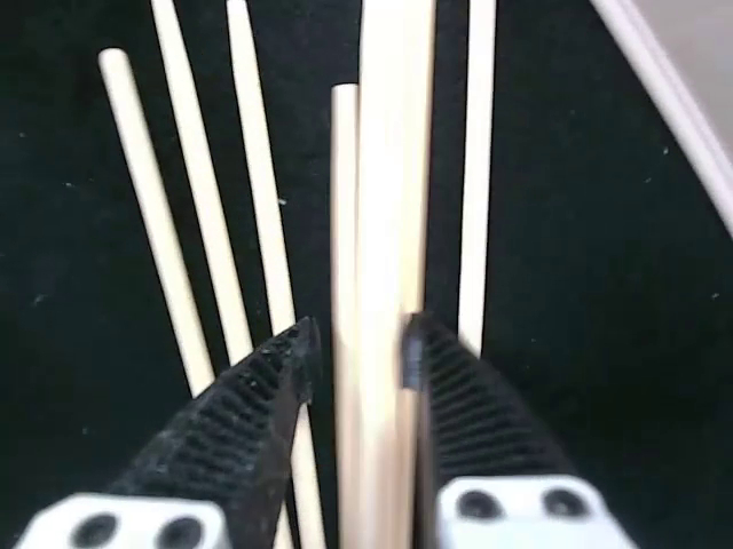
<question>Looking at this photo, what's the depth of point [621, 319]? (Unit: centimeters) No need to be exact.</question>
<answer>13 cm</answer>
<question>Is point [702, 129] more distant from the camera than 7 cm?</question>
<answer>yes</answer>
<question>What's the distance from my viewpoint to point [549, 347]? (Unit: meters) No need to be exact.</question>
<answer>0.13 m</answer>
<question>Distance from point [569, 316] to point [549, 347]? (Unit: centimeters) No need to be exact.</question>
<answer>1 cm</answer>
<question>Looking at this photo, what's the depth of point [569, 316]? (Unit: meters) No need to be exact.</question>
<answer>0.13 m</answer>
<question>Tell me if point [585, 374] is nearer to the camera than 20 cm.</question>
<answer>yes</answer>
